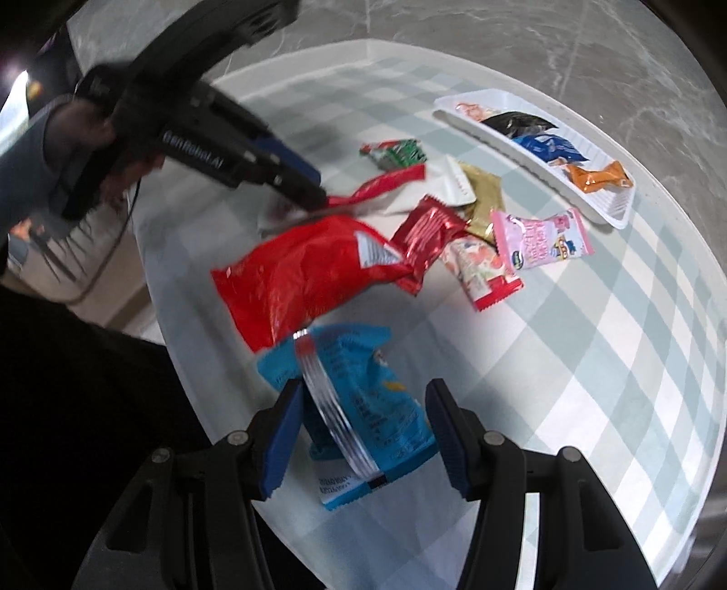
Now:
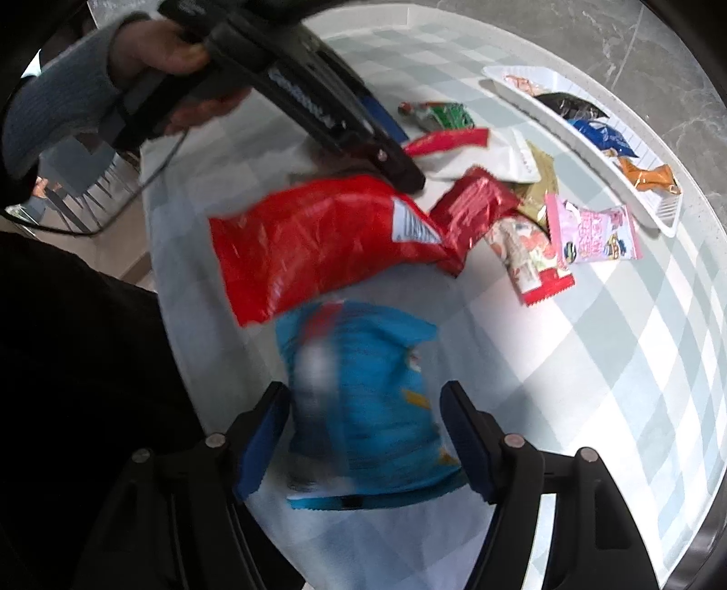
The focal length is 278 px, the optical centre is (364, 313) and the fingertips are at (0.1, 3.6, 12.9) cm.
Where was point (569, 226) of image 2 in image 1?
[514, 237]
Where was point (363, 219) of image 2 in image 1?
[334, 255]
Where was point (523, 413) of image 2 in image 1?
[489, 402]
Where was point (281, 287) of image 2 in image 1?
[279, 318]
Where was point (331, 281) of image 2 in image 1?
[318, 308]
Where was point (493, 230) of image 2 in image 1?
[445, 251]
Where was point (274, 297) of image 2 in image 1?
[275, 328]
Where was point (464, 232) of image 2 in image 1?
[419, 256]
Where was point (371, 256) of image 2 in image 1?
[346, 283]
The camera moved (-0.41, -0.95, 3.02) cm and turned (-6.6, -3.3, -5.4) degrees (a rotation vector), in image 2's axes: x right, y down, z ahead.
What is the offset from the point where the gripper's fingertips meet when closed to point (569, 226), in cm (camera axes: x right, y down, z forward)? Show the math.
In image 1: (514, 237)
Lens distortion: too large to triangulate
Depth: about 13.7 cm
Right of the camera: about 13.2 cm
Down from the camera: about -5.6 cm
From the fingertips = (right, down, depth) - fingertips = (13.2, -5.6, 13.7) - (0.1, 3.6, 12.9) = (13.1, -9.2, 0.8) cm
Would the fingertips close on that exact spot? no
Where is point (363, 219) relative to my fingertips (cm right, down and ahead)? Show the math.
In image 1: (334, 255)
Lens distortion: small
Corrected for the turn = (334, 255) rotated by (6.6, 3.3, 5.4) degrees = (357, 219)
Shift in x = 357 - 363 = -6 px, too small to triangulate
Depth: about 12.0 cm
Right of the camera: about -0.1 cm
Down from the camera: about -4.2 cm
From the fingertips = (right, down, depth) - fingertips = (-0.1, -4.2, 12.0) - (0.1, 3.6, 12.9) = (-0.2, -7.8, -0.9) cm
Would the fingertips close on that exact spot? no
